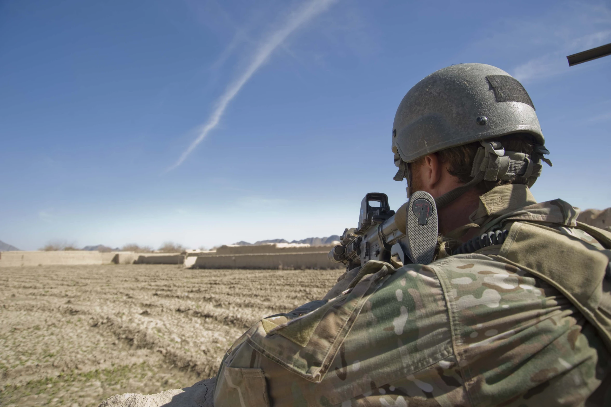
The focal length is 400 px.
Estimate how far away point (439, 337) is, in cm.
46.7
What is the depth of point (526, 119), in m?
0.697
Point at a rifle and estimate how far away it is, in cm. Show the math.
Pixel: (390, 232)
Opposite edges: (329, 253), (436, 217)
Size in pixels = √((436 - 329)² + (253 - 217)²) = 113 px
Physical size ≈ 22.2 cm
Depth = focal length · physical size / size in pixels = 400 · 22.2 / 113 = 78.6 cm
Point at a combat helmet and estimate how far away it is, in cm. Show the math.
Pixel: (468, 122)
Opposite edges: (395, 115), (542, 134)
Size in pixels = √((542 - 395)² + (134 - 115)²) = 148 px
Physical size ≈ 26.5 cm
Depth = focal length · physical size / size in pixels = 400 · 26.5 / 148 = 71.6 cm
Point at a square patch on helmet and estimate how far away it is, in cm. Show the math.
Pixel: (509, 89)
Opposite edges: (485, 77), (534, 105)
Size in pixels = √((534 - 485)² + (105 - 77)²) = 56 px
Physical size ≈ 10.0 cm
Depth = focal length · physical size / size in pixels = 400 · 10.0 / 56 = 71.4 cm
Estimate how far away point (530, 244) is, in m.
0.501
